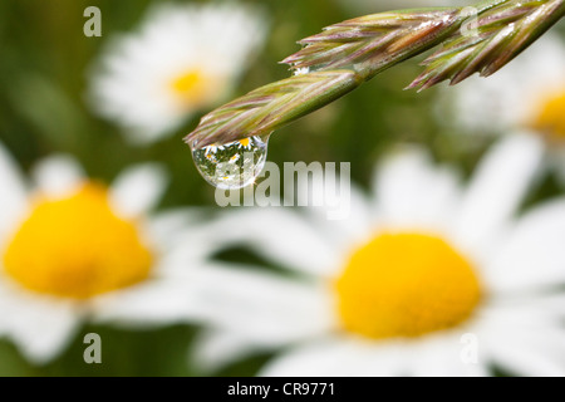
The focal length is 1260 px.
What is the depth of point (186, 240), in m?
0.15
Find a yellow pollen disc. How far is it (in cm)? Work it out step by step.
Pixel: (406, 288)
Opposite edges: (338, 294), (477, 280)
Size in the image = √((477 − 338)² + (294 − 280)²) = 140 px
True size ≈ 1.4 cm
Distance from the camera = focal length × true size / size in the image = 1260 × 1.4 / 140 = 12.6 cm
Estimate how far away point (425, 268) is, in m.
0.13
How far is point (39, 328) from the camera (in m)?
0.13
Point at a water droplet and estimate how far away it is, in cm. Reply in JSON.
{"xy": [232, 162], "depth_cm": 6.9}
